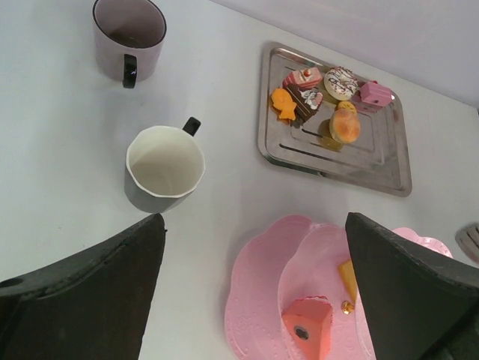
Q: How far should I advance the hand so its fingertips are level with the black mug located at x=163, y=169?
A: In the gripper's forward direction, the gap from the tips to the black mug located at x=163, y=169 measures 20.6 cm.
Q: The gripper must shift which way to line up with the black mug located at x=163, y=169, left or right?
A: Aligning the TCP with the black mug located at x=163, y=169 requires a shift to the left.
